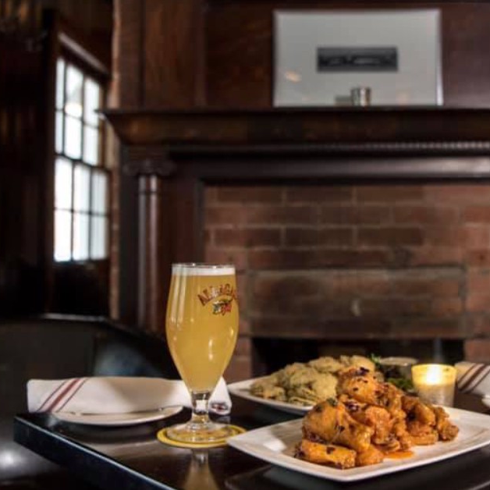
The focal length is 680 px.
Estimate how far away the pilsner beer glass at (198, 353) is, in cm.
79.2
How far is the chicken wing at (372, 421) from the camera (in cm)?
65.6
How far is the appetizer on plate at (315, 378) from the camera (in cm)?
92.8
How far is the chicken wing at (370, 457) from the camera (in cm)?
62.0
